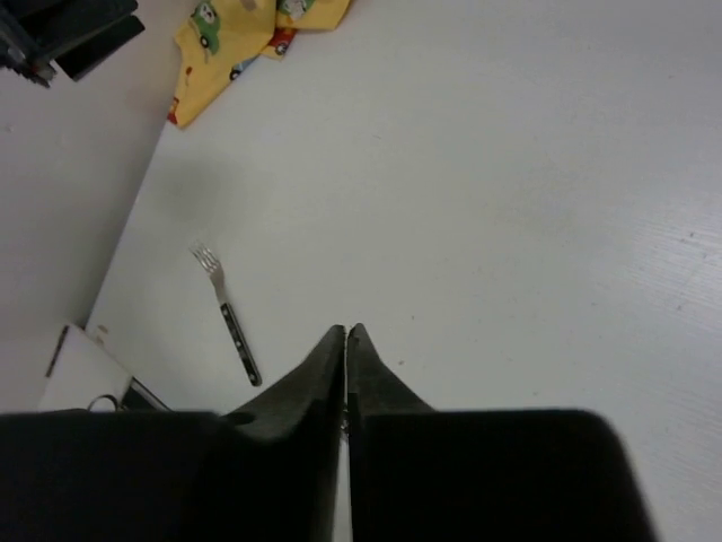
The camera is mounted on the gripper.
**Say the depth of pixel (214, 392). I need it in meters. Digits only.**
0.562

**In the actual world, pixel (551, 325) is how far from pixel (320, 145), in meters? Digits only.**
0.334

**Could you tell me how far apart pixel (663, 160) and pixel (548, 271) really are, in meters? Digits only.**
0.127

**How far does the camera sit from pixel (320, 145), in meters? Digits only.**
0.543

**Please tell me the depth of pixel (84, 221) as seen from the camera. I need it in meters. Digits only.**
0.699

